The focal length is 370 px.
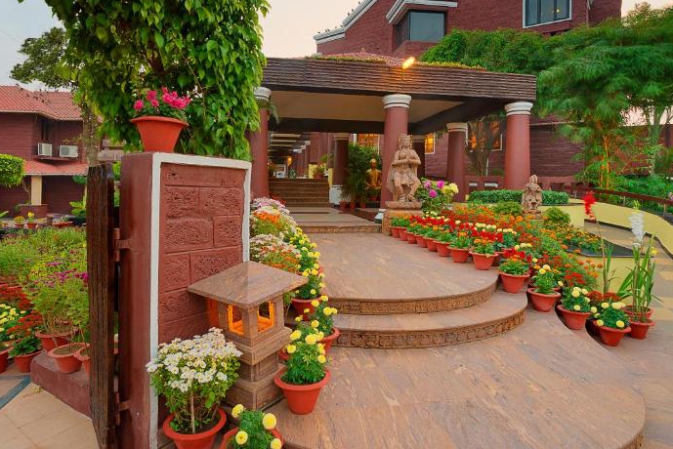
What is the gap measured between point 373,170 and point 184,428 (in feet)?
36.3

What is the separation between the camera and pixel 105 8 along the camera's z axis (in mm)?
2593

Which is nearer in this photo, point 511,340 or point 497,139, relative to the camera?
point 511,340

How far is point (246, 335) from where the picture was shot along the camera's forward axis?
8.11 feet

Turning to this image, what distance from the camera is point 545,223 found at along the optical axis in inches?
349

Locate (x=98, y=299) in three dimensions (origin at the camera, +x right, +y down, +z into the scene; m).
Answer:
(-1.49, 0.46, 2.31)

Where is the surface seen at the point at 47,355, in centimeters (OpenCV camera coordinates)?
(-279, 125, 359)

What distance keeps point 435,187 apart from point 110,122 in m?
6.76

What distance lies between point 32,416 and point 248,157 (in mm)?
2752

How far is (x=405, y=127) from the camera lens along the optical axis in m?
8.85

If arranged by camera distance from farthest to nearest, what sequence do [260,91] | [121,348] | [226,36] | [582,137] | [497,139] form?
[497,139] > [582,137] > [260,91] > [226,36] > [121,348]

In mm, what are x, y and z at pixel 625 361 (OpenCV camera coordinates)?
(3263, 1531, 4225)

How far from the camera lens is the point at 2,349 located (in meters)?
3.77

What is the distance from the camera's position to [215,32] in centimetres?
288

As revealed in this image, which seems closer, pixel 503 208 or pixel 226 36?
pixel 226 36

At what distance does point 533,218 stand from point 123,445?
820 centimetres

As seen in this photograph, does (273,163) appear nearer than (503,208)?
No

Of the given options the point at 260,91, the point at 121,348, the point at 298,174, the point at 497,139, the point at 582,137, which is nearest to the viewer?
the point at 121,348

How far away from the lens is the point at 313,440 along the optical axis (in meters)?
2.27

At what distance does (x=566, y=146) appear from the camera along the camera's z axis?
18799 millimetres

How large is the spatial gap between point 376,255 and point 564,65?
1311cm

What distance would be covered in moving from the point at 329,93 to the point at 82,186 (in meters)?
18.9

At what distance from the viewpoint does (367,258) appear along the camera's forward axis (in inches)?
235
